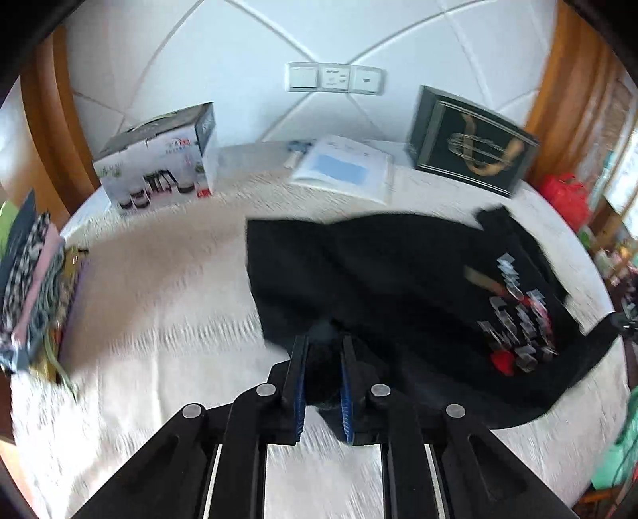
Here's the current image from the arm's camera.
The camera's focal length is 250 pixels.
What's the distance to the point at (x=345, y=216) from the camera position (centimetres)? About 38.3 cm from the camera.
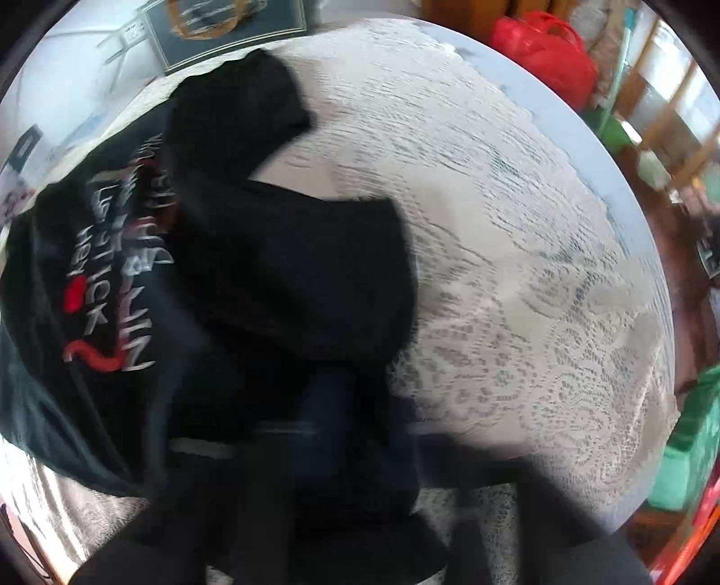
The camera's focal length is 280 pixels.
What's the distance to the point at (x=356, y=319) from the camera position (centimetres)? About 12.8 cm from the camera.
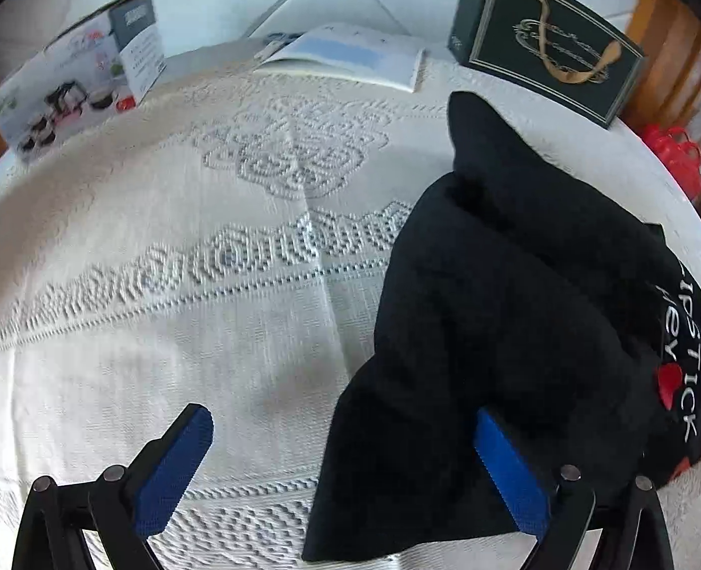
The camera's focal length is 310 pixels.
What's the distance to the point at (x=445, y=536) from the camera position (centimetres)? About 10.1 cm from the camera.
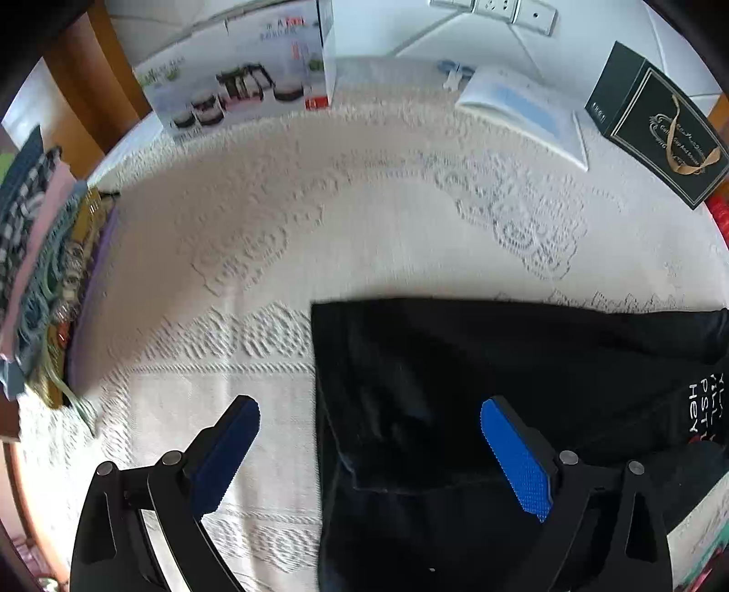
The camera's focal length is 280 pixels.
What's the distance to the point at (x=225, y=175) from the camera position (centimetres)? About 22.0 cm from the camera.
